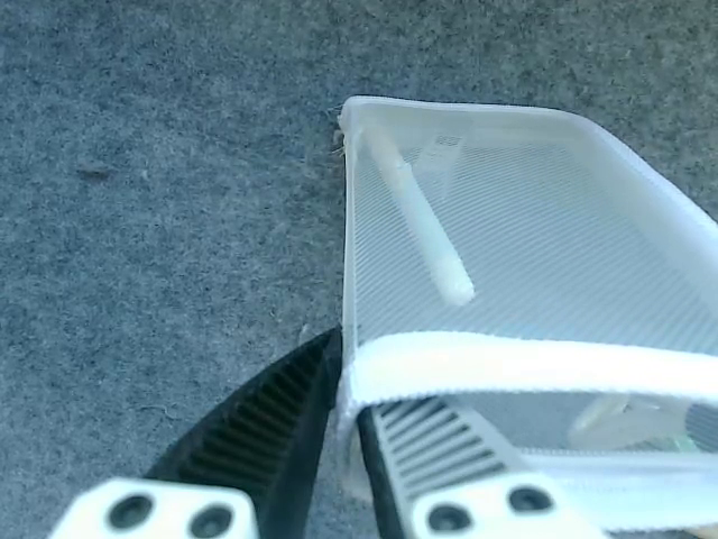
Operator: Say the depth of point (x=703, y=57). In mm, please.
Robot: 275 mm
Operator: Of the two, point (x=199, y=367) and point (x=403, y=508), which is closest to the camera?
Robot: point (x=403, y=508)
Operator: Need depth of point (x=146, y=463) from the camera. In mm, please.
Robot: 289 mm
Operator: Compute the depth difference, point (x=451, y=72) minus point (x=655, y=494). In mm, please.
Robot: 162 mm
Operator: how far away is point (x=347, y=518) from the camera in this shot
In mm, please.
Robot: 289 mm
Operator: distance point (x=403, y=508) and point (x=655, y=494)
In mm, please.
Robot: 73 mm
